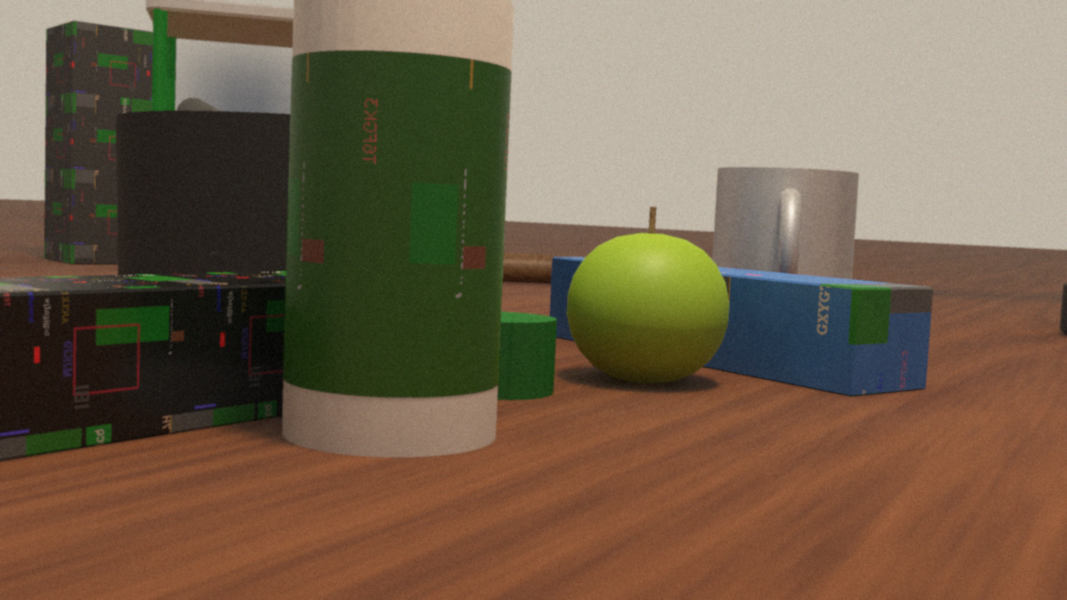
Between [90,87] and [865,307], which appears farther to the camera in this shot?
[90,87]

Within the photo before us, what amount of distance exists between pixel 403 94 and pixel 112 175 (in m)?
0.748

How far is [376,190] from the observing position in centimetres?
26.7

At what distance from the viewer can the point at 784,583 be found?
7.52 inches

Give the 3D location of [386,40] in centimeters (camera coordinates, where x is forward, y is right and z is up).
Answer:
(26.4, -3.5, 6.3)

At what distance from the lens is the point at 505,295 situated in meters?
0.797

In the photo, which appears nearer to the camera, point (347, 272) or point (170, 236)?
point (347, 272)

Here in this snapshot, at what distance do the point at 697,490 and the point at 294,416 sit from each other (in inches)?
4.12

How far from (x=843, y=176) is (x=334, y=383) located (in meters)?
0.367

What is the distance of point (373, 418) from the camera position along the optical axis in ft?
0.891

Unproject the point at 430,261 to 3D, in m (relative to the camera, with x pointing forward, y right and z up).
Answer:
(0.271, -0.025, 0.010)

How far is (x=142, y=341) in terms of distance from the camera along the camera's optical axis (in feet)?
0.910

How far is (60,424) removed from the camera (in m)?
0.261

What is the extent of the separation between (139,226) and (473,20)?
0.227m

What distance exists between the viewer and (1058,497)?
26.3 centimetres

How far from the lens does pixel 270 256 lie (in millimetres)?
420

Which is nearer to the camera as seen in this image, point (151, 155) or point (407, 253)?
point (407, 253)
